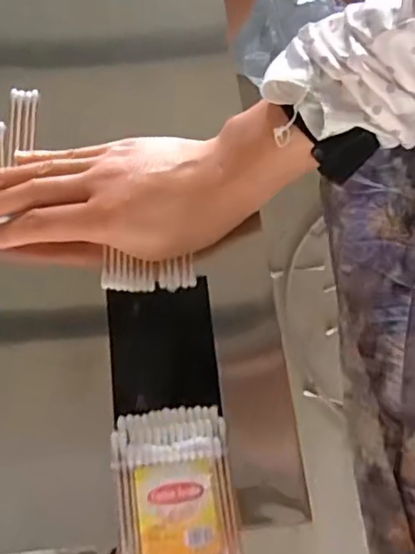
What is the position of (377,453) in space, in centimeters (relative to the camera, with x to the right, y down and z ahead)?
(8.6, 8.7, 33.6)

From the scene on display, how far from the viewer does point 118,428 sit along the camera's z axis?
34.2 cm

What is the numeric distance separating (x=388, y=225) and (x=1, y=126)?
0.266m

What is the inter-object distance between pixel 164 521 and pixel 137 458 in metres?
0.032

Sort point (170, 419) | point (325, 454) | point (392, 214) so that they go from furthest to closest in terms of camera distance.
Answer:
point (325, 454) → point (392, 214) → point (170, 419)

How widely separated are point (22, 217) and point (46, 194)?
19mm

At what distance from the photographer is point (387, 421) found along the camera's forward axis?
1.253ft

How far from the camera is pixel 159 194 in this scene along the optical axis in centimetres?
33.0

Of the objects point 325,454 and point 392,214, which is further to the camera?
point 325,454

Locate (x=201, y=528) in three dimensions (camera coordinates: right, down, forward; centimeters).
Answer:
(-0.4, 12.2, 32.7)

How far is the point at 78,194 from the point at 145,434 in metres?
0.135

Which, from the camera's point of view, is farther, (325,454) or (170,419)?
(325,454)

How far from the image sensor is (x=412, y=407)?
13.51 inches

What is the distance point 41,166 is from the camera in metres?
0.346

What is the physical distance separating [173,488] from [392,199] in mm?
225

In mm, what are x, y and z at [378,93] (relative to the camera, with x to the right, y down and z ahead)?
(83, -89, 282)

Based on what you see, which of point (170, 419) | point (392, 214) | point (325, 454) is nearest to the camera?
point (170, 419)

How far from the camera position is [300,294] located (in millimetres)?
877

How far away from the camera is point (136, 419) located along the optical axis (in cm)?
34.5

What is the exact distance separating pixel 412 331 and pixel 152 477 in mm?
162

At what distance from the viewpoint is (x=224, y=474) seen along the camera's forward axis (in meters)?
0.338

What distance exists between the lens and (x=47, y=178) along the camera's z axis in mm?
336
